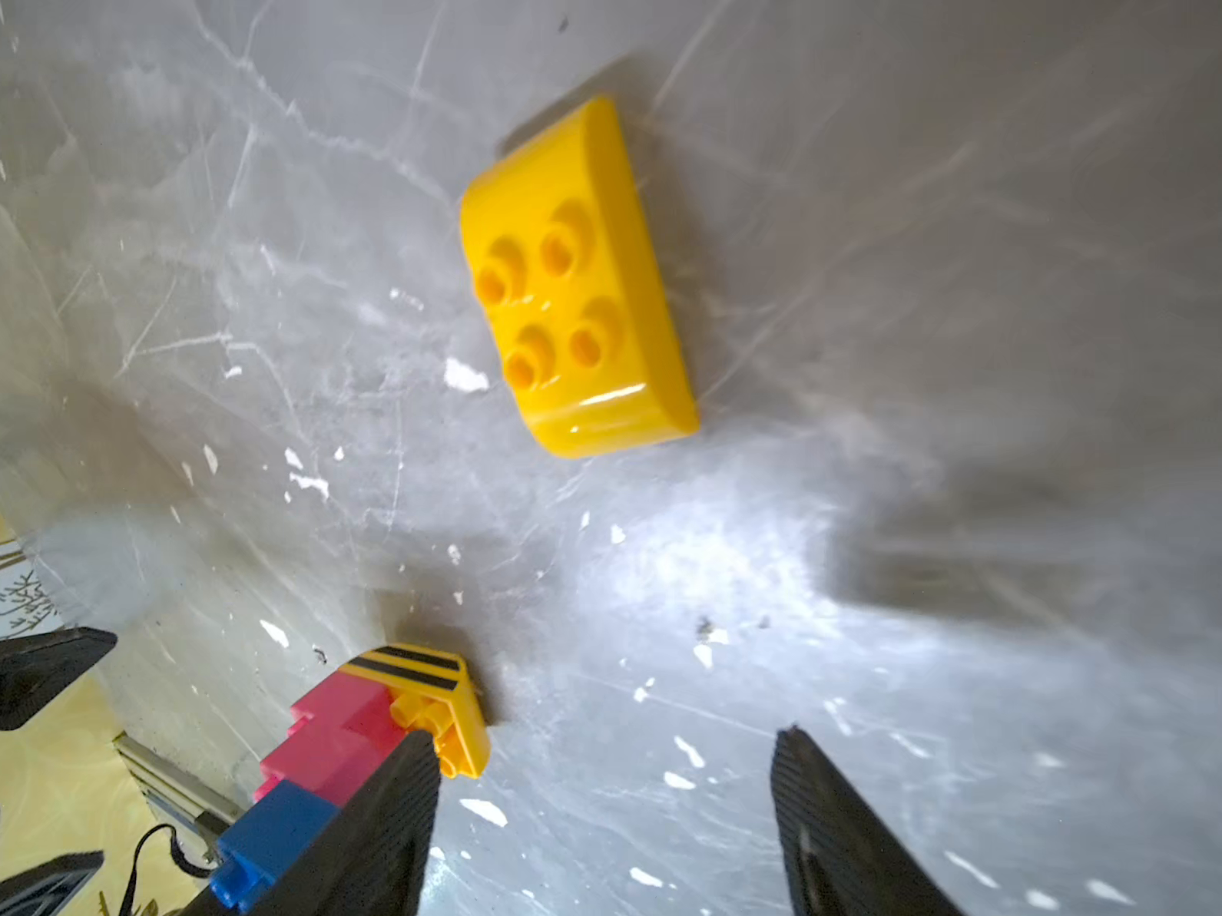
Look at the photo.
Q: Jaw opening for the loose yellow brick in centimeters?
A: 3.7 cm
